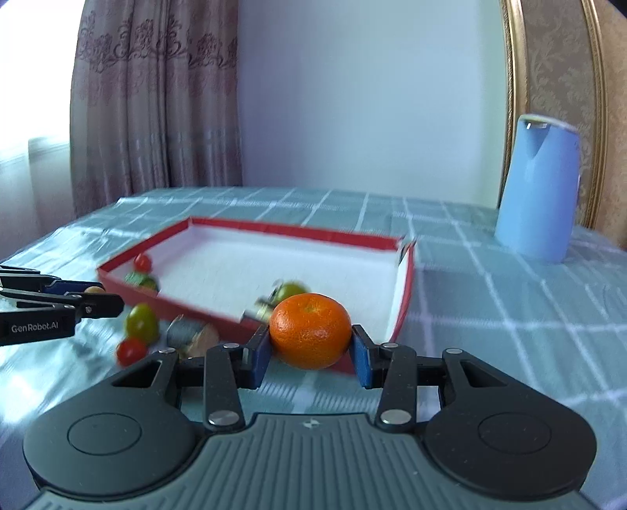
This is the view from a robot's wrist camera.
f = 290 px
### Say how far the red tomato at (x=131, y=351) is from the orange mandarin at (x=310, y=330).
I get 15.6 cm.

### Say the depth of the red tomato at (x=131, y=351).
Roughly 18.6 cm from the viewpoint.

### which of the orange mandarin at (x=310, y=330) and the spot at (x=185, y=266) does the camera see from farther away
The spot at (x=185, y=266), it's more distant.

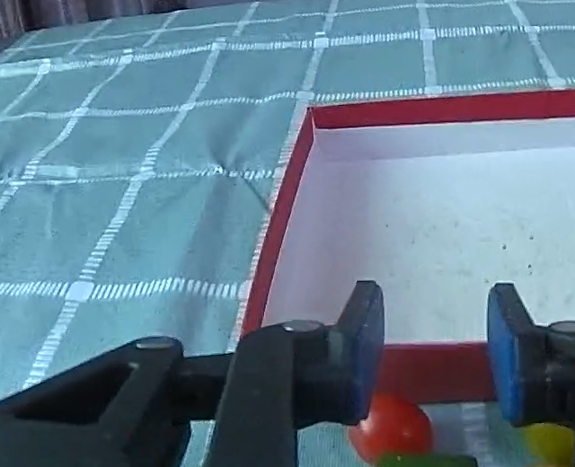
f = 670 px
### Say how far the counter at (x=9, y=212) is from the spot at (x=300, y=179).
I get 19.0 cm.

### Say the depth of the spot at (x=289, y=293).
Roughly 29.1 cm from the viewpoint.

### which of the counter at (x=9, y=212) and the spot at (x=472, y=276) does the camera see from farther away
The counter at (x=9, y=212), it's more distant.

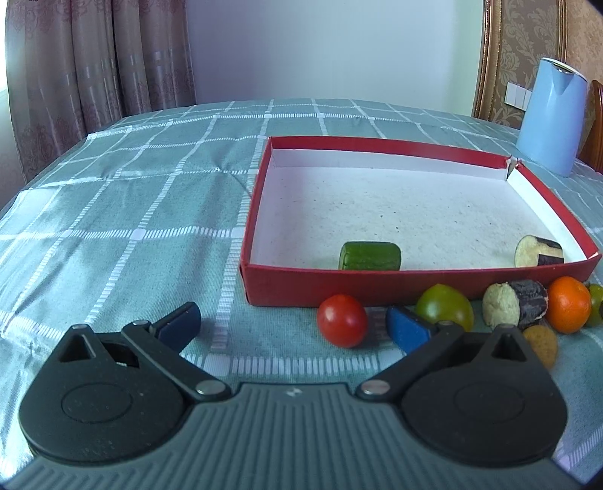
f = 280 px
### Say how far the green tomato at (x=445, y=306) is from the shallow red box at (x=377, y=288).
I get 3.7 cm.

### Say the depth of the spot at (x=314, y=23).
Roughly 86.4 cm from the viewpoint.

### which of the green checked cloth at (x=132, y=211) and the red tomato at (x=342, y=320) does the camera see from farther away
The green checked cloth, it's more distant.

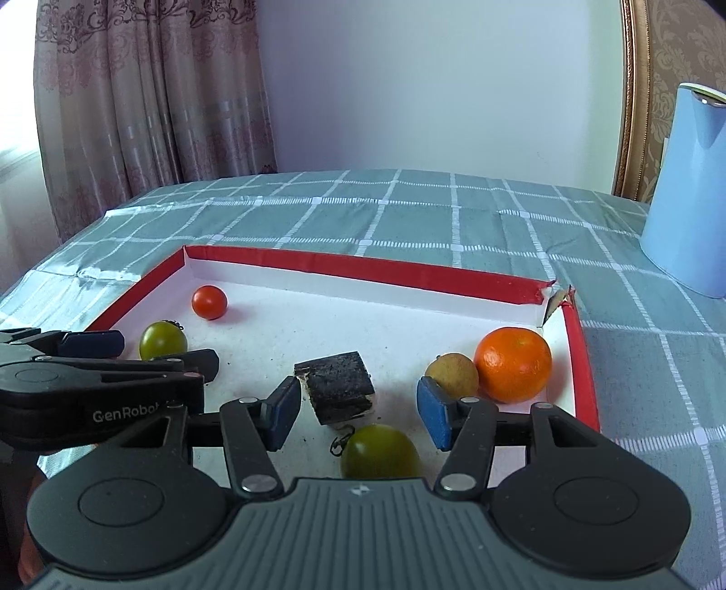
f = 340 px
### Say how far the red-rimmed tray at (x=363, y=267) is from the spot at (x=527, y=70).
I get 90.4 cm.

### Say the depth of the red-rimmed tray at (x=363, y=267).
Roughly 24.3 cm from the viewpoint.

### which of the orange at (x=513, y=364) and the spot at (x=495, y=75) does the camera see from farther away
The spot at (x=495, y=75), it's more distant.

